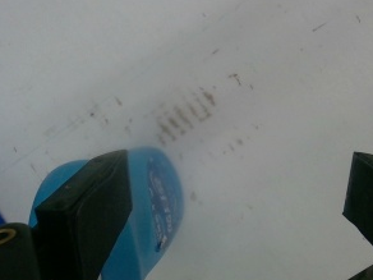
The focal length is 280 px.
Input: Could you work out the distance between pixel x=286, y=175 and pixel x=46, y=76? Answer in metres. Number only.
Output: 0.275
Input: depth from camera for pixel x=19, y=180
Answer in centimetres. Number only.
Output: 31.5
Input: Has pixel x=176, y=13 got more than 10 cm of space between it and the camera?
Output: yes
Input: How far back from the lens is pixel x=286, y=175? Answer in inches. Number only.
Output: 11.0
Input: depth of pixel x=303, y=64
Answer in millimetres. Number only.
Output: 275
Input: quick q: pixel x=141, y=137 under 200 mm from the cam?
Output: no
